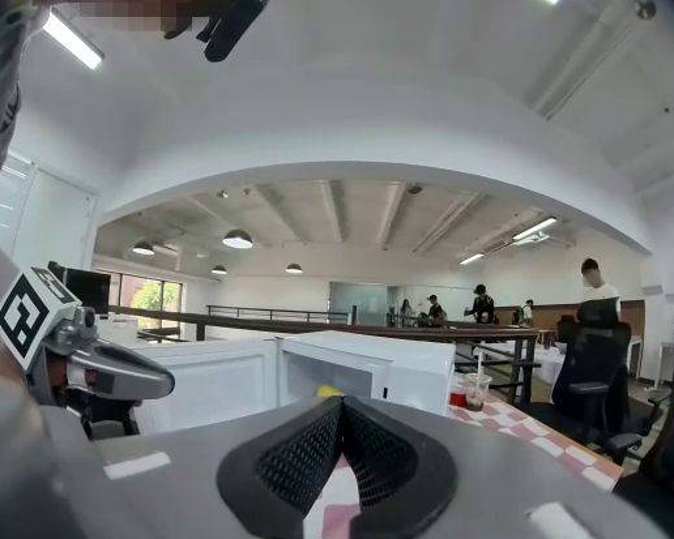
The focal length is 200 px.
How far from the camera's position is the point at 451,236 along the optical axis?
4.884 meters

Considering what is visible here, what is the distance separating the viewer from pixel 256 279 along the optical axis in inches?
209.07

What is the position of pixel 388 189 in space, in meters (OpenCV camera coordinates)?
(1.006, -1.594, 3.757)

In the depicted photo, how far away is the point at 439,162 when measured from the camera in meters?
1.288

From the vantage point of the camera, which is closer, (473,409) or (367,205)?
(473,409)

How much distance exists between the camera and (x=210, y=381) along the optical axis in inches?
14.17

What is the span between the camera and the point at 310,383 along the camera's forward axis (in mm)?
554

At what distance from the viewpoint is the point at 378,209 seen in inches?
176.20

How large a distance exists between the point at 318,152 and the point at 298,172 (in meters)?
0.220

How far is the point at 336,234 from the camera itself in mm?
5301

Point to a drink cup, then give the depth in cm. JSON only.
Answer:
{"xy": [476, 396], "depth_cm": 51.3}

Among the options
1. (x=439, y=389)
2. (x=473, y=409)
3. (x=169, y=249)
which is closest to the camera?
(x=439, y=389)

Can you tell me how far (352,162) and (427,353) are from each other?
1349 mm

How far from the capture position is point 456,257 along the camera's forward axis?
5.068 meters

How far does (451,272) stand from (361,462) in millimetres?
5868

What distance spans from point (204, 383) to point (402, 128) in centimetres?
186.9

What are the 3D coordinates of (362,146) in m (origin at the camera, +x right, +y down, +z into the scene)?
(0.179, -0.905, 1.345)

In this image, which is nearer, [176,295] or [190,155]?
[190,155]
